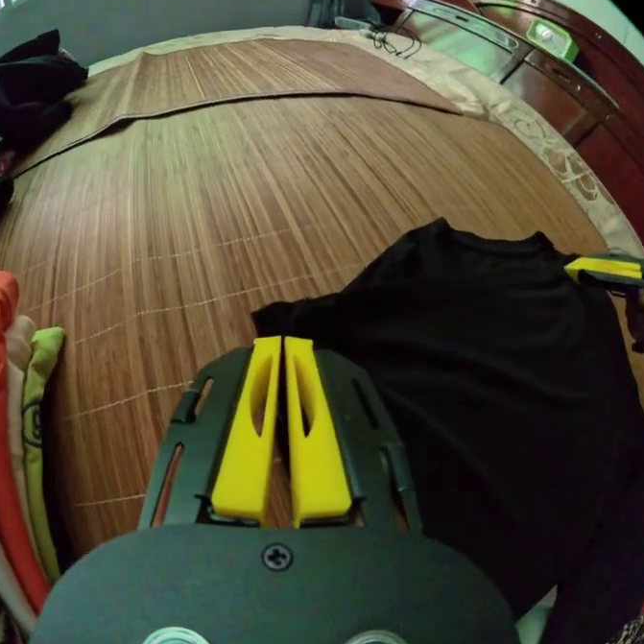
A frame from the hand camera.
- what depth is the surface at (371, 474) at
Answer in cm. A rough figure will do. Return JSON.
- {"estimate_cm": 7}
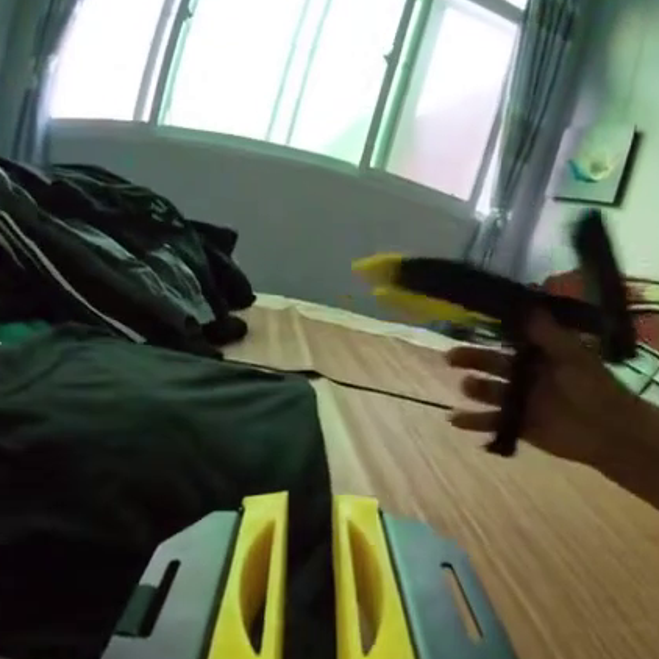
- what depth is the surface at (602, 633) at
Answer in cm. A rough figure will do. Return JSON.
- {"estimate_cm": 35}
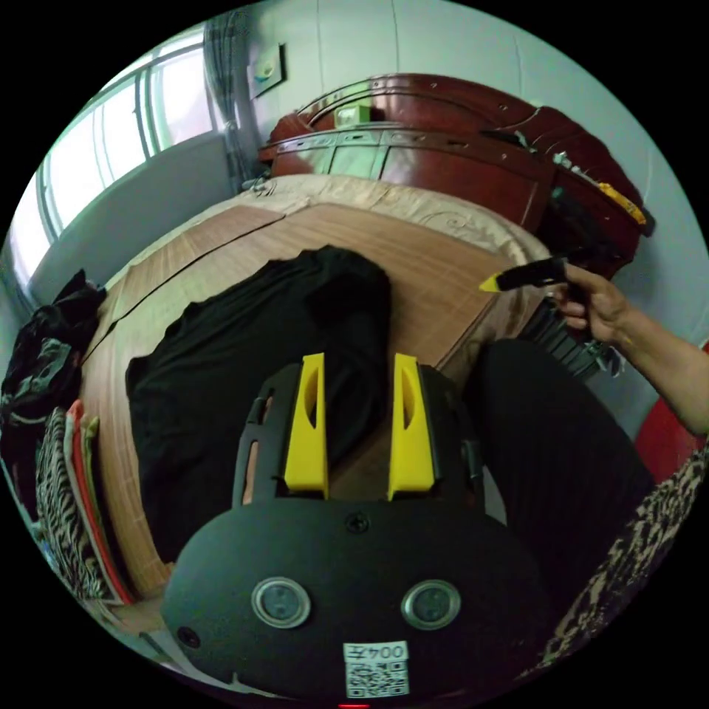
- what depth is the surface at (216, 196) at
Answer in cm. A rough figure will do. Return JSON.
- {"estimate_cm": 127}
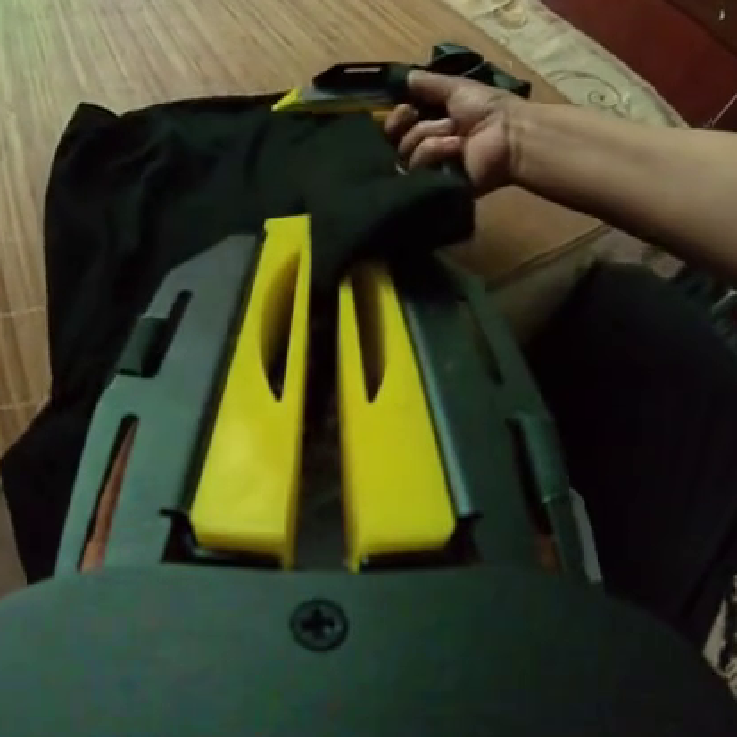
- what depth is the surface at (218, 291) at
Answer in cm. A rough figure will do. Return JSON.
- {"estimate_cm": 10}
